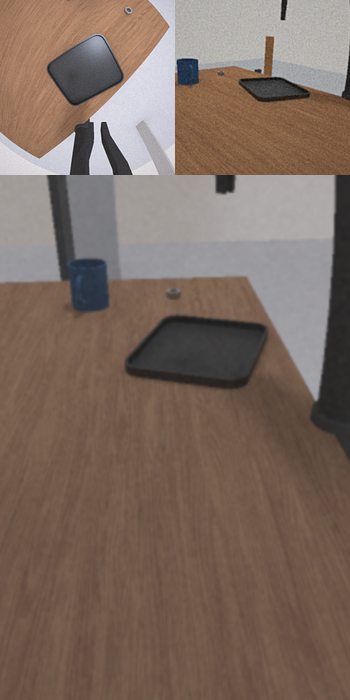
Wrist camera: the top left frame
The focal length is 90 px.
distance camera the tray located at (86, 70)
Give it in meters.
0.384

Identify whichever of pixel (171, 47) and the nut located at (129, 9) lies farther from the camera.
pixel (171, 47)

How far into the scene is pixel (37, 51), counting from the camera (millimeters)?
357

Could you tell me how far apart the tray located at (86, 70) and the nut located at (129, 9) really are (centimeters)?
33.5

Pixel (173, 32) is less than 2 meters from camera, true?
Yes.

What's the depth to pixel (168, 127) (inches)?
66.5

